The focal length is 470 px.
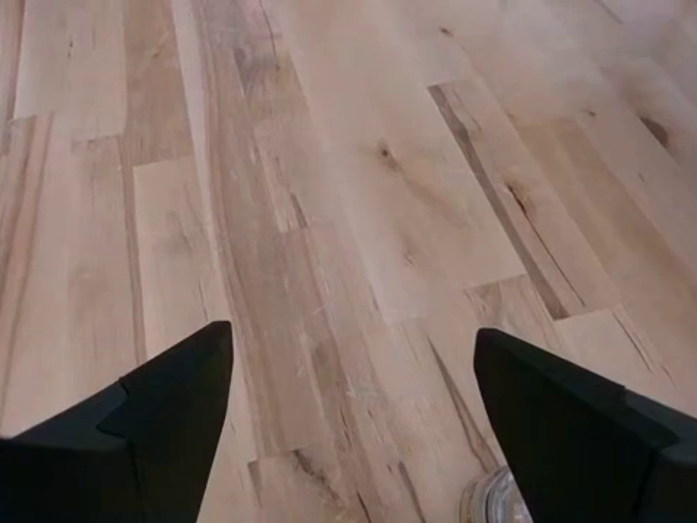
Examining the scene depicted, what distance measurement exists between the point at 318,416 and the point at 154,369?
175mm

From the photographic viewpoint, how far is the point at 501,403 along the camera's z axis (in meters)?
0.096

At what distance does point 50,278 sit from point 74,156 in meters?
0.100

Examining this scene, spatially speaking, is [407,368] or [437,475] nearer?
[437,475]

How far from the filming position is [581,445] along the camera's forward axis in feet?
0.241

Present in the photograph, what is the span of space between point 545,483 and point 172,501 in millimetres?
62

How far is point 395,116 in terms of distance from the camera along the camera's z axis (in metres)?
0.346

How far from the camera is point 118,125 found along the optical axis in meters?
0.338

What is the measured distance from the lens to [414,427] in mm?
238

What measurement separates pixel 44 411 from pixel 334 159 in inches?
9.13

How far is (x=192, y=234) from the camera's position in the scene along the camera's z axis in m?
0.292

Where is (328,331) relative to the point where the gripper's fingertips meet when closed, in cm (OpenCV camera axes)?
(-1.4, 2.0, 15.2)

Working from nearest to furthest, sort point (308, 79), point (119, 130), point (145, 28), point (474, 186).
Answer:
1. point (474, 186)
2. point (119, 130)
3. point (308, 79)
4. point (145, 28)

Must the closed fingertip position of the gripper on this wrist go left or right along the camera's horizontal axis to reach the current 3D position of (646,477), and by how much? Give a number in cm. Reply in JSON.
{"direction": "right", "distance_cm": 3.6}

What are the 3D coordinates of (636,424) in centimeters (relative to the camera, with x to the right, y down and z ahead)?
(3.9, 2.2, 6.6)

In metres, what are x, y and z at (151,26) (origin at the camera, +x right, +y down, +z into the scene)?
(-0.172, -0.205, 0.397)

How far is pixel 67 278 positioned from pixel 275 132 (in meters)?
0.169

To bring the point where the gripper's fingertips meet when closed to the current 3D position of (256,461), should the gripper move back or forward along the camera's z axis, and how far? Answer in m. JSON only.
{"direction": "forward", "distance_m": 0.117}

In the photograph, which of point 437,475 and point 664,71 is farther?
point 664,71

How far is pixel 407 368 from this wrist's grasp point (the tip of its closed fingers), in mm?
151

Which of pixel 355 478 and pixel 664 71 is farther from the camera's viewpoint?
pixel 664 71

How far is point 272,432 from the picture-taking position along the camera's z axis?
0.767 ft

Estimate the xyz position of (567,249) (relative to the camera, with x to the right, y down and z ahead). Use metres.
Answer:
(0.131, -0.007, 0.293)

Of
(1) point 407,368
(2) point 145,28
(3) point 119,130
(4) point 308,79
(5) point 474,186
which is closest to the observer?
(1) point 407,368

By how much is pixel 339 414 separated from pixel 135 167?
0.219 metres

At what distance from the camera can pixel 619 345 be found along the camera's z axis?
263 mm

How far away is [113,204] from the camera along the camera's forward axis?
0.303 meters
